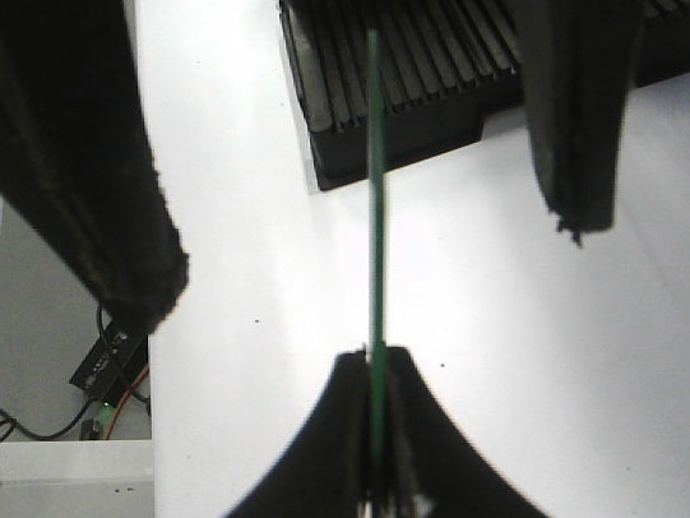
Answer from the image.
### What's the distance to the spot at (342, 449) from the camera position? In centimeters, please.
As far as I can tell, the spot at (342, 449) is 8.2 cm from the camera.

### Please report the distance between the lens and the spot at (168, 91). In centimeters, please.
The spot at (168, 91) is at a depth of 41.8 cm.

### How much is the distance from the spot at (342, 449) to the spot at (168, 91)? In centimeters, please.
The real-world distance between the spot at (342, 449) and the spot at (168, 91) is approximately 38.1 cm.

### How far is the spot at (686, 203) from me, looking through this camera? In centimeters, please.
From the viewpoint of this photo, the spot at (686, 203) is 27.7 cm away.

### If you measured from the camera, would the spot at (334, 514) or the spot at (100, 405) be closer?
In the depth comparison of the spot at (334, 514) and the spot at (100, 405), the closer one is the spot at (334, 514).

### Distance, the spot at (93, 377) to the spot at (100, 405)? In centimeters, please.
The spot at (100, 405) lies at a distance from the spot at (93, 377) of about 6.7 cm.

### Is the gap between the camera and the spot at (93, 377) smaller than 200 cm? Yes or no?
yes

